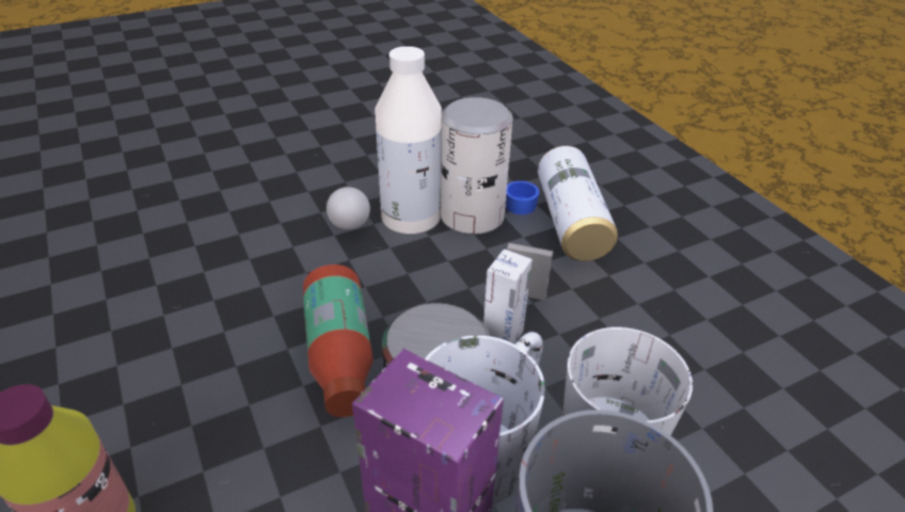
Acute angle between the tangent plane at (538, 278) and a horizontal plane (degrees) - 90°
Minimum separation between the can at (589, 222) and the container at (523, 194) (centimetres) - 0.5 cm
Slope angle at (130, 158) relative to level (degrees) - 0°
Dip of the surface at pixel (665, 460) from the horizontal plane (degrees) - 90°
